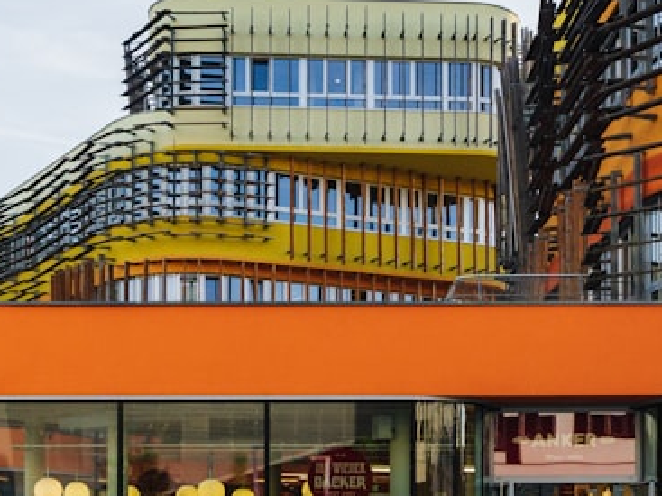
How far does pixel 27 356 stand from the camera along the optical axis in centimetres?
2068

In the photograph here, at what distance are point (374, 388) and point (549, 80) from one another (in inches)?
363

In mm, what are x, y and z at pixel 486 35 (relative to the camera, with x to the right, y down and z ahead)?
(3967, -5441, 42743)

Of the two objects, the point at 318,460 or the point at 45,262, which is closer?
the point at 318,460

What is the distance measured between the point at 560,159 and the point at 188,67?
1722 cm

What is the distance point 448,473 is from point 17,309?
5.68 m

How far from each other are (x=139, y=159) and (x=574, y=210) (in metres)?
18.0

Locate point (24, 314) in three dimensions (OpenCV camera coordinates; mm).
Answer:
(-3775, 821, 20736)

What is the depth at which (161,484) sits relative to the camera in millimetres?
20564

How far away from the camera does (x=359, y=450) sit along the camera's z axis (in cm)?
2055

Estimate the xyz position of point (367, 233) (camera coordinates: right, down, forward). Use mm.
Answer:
(909, -363, 42146)

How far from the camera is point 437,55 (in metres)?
42.1

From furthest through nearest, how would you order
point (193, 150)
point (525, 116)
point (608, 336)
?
point (193, 150) > point (525, 116) > point (608, 336)

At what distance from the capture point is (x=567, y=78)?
80.5 feet

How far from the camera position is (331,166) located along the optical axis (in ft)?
137

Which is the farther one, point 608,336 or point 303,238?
point 303,238

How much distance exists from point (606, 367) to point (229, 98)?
22020 millimetres

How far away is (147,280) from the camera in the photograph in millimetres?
39217

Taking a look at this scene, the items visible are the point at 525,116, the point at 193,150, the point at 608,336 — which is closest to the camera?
the point at 608,336

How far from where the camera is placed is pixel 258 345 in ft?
67.4

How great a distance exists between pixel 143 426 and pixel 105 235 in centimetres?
2044

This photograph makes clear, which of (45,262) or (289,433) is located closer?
(289,433)

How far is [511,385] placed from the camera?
66.8 feet
